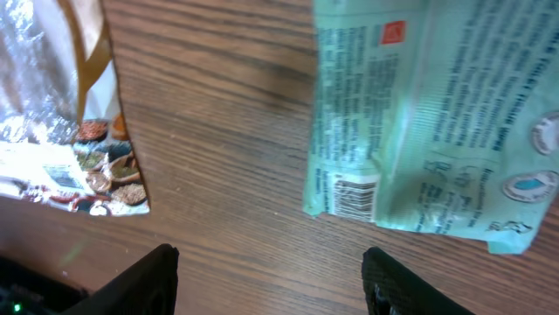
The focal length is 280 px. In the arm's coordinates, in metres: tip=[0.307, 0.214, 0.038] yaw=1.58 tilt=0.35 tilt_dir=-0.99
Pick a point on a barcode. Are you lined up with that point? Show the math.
Barcode: at (354, 193)
Going straight down, the gripper lands at: (306, 178)
Gap right in the picture ≈ 0.021 m
Gap up in the picture ≈ 0.017 m, ignoring height (the point only appears below the landing spot because of the viewpoint)
Picture right, in the arm's axes = (cos(yaw), sin(yaw)) = (cos(1.58), sin(1.58)) = (-0.009, 1.000)
Picture up, in the arm's axes = (-sin(yaw), cos(yaw)) = (-1.000, -0.009)
Move = gap right × picture right + gap up × picture up = 0.021 × (-0.009, 1.000) + 0.017 × (-1.000, -0.009) = (-0.017, 0.021) m
Goal = tip + move = (0.307, 0.214) + (-0.017, 0.021) = (0.290, 0.235) m
Distance to move = √((-0.017)² + 0.021²) = 0.027 m
Lined up (within 0.02 m)? 0.027 ≥ 0.02, so no
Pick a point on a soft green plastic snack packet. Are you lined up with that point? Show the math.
Soft green plastic snack packet: at (433, 162)
Going straight down, the gripper lands at: (306, 178)
Gap right in the picture ≈ 0.041 m
Gap up in the picture ≈ 0.035 m
Picture right, in the arm's axes = (cos(yaw), sin(yaw)) = (cos(1.58), sin(1.58)) = (-0.009, 1.000)
Picture up, in the arm's axes = (-sin(yaw), cos(yaw)) = (-1.000, -0.009)
Move = gap right × picture right + gap up × picture up = 0.041 × (-0.009, 1.000) + 0.035 × (-1.000, -0.009) = (-0.035, 0.041) m
Goal = tip + move = (0.307, 0.214) + (-0.035, 0.041) = (0.272, 0.255) m
Distance to move = √((-0.035)² + 0.041²) = 0.054 m
Lined up (within 0.02 m)? 0.054 ≥ 0.02, so no
